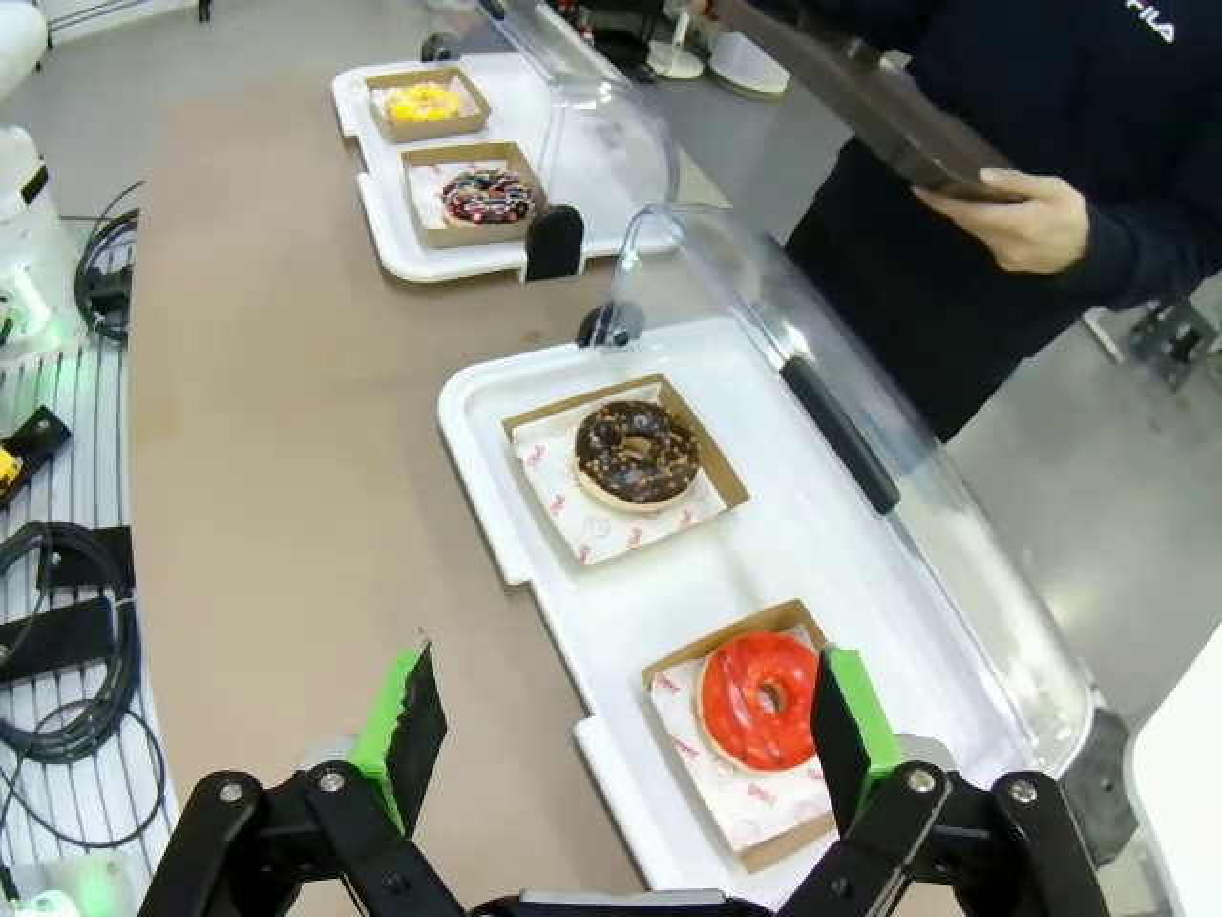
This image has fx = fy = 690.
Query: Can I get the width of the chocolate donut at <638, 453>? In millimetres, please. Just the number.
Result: 91
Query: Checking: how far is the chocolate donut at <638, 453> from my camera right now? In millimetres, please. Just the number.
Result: 510
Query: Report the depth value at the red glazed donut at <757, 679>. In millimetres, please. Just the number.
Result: 417
